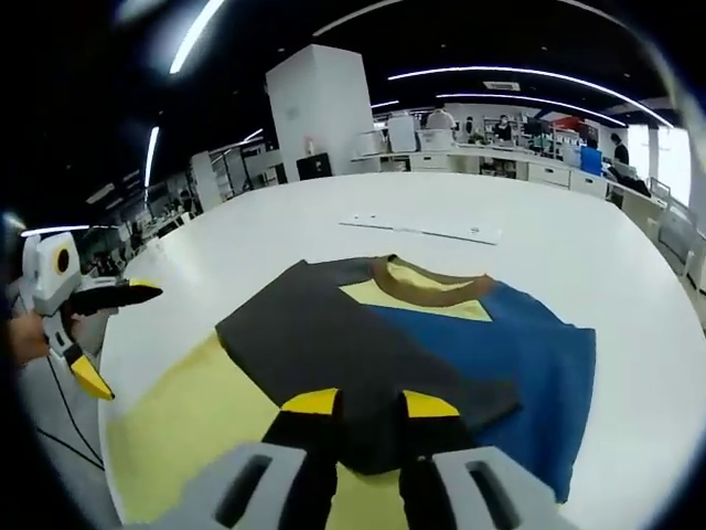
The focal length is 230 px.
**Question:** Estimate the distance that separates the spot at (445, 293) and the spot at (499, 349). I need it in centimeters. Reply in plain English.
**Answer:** The spot at (445, 293) and the spot at (499, 349) sit about 8.4 cm from each other.

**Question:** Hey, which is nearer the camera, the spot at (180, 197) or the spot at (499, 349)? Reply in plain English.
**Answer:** Looking at the spot at (180, 197) and the spot at (499, 349), the camera sits closer to the spot at (499, 349).

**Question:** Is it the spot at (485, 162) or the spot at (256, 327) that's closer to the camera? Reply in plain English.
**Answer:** Of the spot at (485, 162) and the spot at (256, 327), the shallower in depth is the spot at (256, 327).

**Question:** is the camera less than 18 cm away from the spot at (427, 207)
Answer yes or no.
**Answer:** no

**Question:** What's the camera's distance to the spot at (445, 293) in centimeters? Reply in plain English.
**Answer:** The distance between the lens and the spot at (445, 293) is 22.1 cm.

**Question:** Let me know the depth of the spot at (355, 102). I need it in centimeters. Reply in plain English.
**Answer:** The spot at (355, 102) lies at roughly 263.2 cm from the camera.

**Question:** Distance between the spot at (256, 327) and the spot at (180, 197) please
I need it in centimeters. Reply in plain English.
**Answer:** The straight-line distance between the spot at (256, 327) and the spot at (180, 197) is 634.2 cm.

